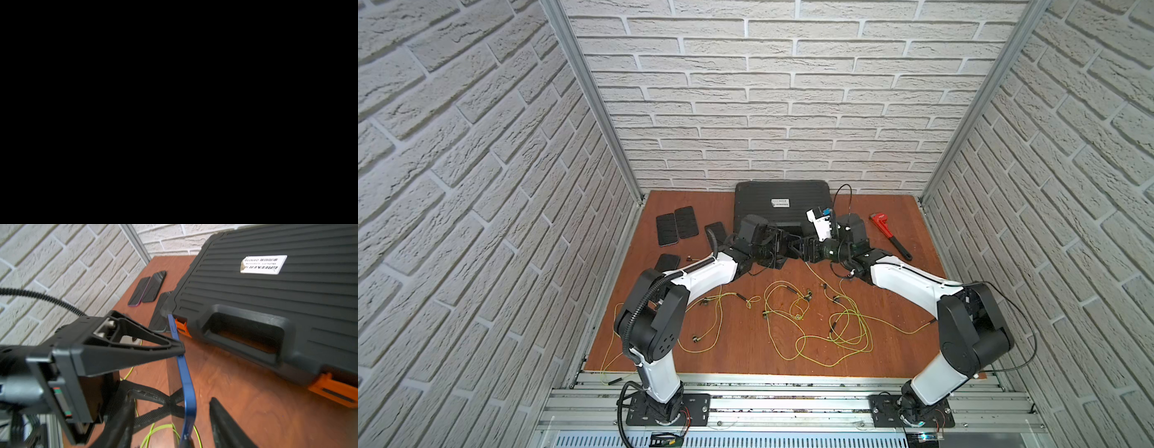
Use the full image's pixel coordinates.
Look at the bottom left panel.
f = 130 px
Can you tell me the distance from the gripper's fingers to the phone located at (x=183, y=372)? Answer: 0.024 metres.
